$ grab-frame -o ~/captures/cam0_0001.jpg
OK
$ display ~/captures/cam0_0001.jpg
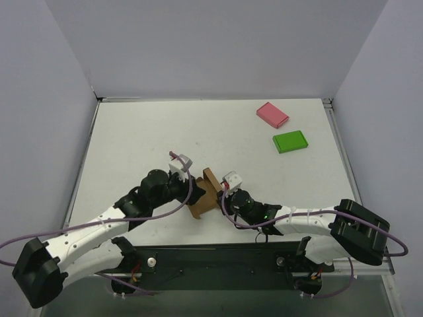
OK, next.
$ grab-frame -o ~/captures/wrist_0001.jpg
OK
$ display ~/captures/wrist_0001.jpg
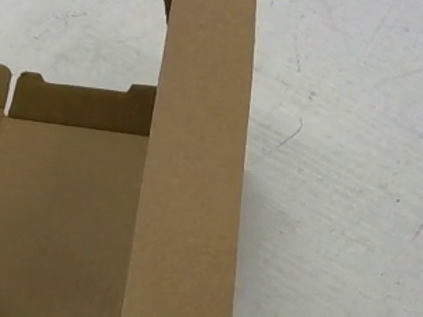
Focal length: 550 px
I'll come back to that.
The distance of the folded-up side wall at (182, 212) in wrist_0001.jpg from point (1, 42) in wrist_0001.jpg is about 20.6 cm.
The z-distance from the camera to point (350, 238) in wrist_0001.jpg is 22.6 cm.
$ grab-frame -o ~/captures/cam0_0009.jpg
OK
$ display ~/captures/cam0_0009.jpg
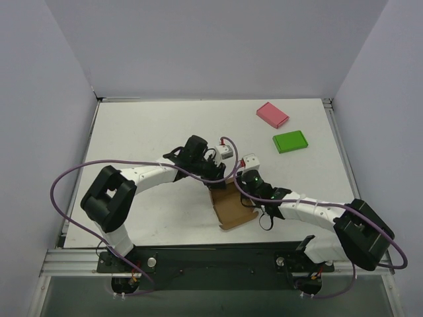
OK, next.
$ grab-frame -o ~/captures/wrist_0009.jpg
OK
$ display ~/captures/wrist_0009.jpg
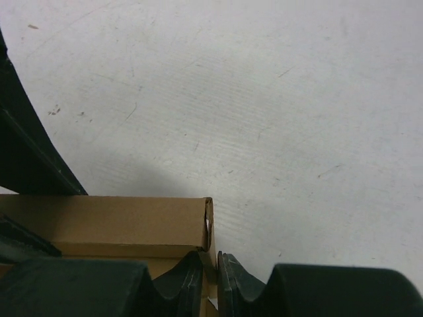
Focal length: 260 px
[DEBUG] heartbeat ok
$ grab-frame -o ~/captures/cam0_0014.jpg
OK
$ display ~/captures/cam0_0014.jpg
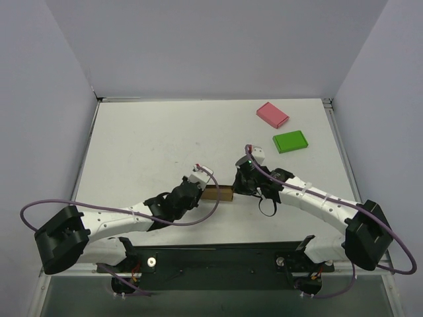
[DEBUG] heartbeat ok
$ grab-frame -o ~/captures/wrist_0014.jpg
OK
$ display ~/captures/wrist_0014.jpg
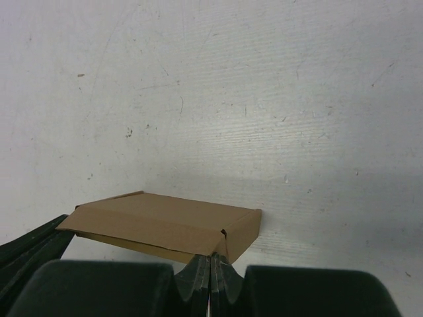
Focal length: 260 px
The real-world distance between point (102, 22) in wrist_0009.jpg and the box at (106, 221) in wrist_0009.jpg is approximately 23.6 cm.
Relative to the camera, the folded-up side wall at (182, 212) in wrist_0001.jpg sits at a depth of 12.3 cm.
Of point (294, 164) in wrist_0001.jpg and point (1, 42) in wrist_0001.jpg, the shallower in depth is point (294, 164) in wrist_0001.jpg.
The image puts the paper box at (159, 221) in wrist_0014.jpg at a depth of 17.9 cm.
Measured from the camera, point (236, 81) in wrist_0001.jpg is 14.5 cm away.
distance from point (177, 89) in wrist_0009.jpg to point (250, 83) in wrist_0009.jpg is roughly 6.6 cm
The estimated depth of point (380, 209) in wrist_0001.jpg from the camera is 23.3 cm.
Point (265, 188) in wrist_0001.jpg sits 23.8 cm from the camera.
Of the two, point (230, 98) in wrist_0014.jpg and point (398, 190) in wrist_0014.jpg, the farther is point (230, 98) in wrist_0014.jpg.
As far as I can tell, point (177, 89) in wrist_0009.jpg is 23.4 cm from the camera.
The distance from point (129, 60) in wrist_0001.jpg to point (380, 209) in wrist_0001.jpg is 14.0 cm.
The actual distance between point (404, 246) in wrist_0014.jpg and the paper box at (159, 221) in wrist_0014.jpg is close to 17.4 cm.
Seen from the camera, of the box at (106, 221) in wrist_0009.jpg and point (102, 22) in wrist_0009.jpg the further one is point (102, 22) in wrist_0009.jpg.
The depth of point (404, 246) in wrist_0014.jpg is 18.3 cm.
